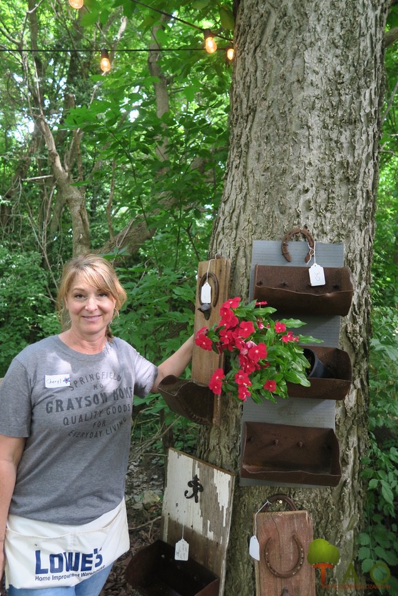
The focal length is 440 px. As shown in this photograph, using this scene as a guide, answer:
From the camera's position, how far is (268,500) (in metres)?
1.68

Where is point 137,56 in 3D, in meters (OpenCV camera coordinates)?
(-1.03, -4.07, 7.45)

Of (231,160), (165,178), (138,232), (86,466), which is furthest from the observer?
(138,232)

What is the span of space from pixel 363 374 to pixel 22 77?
8.99 m

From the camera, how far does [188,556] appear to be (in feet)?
5.73

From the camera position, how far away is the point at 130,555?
108 inches

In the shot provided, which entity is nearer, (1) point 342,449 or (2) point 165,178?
(1) point 342,449

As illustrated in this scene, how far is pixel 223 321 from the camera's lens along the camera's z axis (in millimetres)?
1364

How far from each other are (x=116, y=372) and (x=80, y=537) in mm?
574

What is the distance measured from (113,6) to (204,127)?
875 mm

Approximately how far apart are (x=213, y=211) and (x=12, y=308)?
239 inches

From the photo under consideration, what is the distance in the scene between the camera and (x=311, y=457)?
1639 millimetres

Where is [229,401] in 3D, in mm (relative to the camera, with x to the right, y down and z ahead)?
(121, 406, 1732)

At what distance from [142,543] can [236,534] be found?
1.30 metres

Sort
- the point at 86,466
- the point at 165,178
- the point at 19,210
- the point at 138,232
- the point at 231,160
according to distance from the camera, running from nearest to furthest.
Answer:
1. the point at 86,466
2. the point at 231,160
3. the point at 165,178
4. the point at 138,232
5. the point at 19,210

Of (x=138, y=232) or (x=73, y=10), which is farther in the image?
(x=73, y=10)

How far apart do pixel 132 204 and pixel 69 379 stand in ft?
6.75

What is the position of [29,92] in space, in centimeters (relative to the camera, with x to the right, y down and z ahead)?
(-285, -346, 744)

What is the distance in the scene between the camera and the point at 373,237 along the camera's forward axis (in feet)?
5.94

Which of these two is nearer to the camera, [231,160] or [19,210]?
[231,160]

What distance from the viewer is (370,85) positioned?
172 centimetres

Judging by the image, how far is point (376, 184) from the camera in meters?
1.80

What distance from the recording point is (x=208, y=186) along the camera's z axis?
2.94 meters
